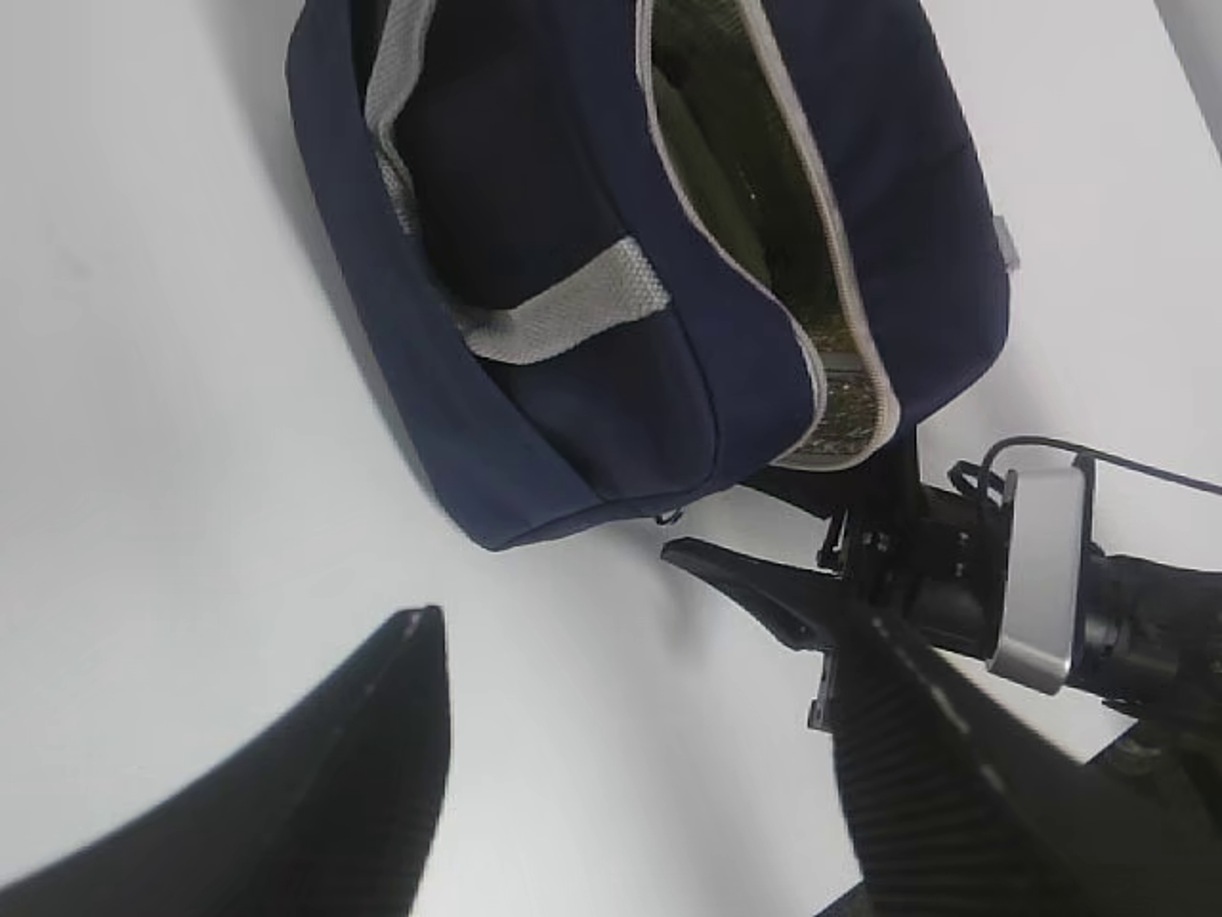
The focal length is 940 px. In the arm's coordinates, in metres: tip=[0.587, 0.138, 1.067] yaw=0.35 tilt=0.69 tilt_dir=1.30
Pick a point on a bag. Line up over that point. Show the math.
Bag: pixel (669, 249)
Spot straight below the gripper: (304, 626)
Error right in the picture ≈ 0.059 m
Error up in the picture ≈ 0.104 m
Picture right, in the arm's axes = (cos(yaw), sin(yaw)) = (cos(0.35), sin(0.35)) = (0.939, 0.343)
Picture up, in the arm's axes = (-sin(yaw), cos(yaw)) = (-0.343, 0.939)
Move = error right × picture right + error up × picture up = 0.059 × (0.939, 0.343) + 0.104 × (-0.343, 0.939) = (0.020, 0.118) m
Target = tip + move = (0.587, 0.138) + (0.020, 0.118) = (0.607, 0.256) m
Length of the move = √(0.020² + 0.118²) = 0.120 m
Lined up to begin with (within 0.02 m)? 0.120 ≥ 0.02, so no
